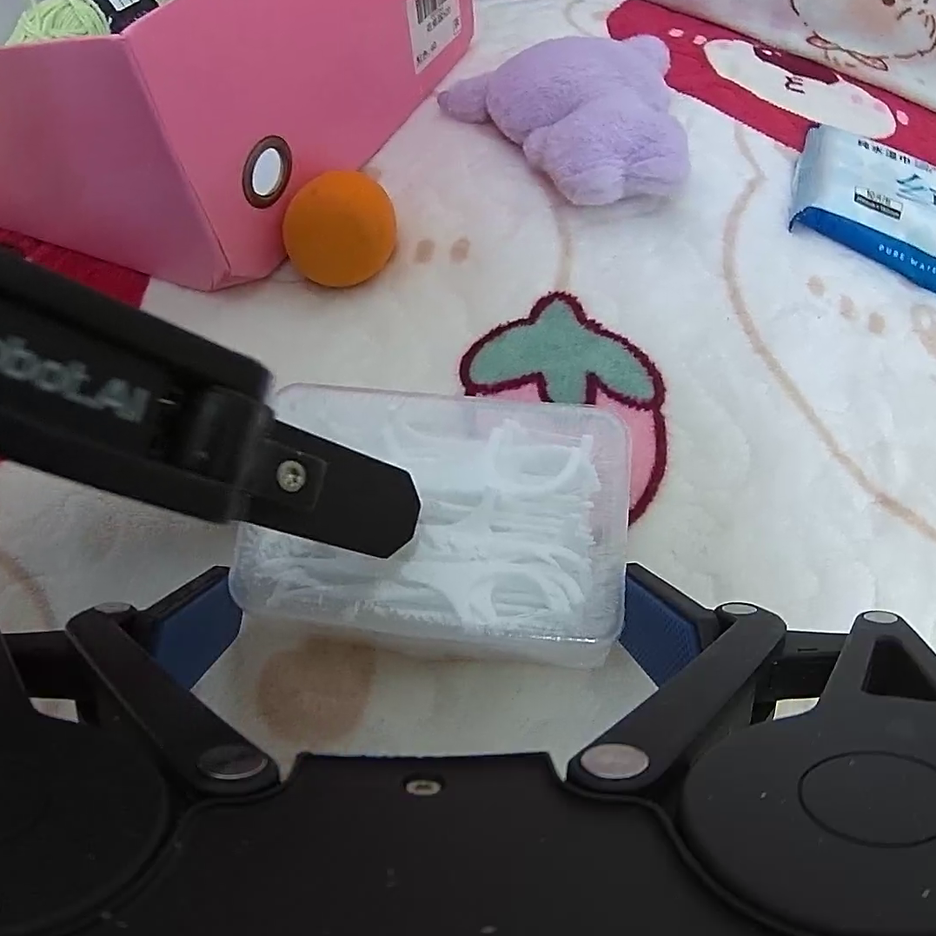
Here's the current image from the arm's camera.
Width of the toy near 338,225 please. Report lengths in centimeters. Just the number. 3.9
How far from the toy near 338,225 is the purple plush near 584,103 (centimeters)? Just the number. 10.3
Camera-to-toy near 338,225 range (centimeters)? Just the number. 20.6
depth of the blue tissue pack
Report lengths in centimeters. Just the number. 19.4
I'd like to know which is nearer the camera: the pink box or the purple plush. pink box
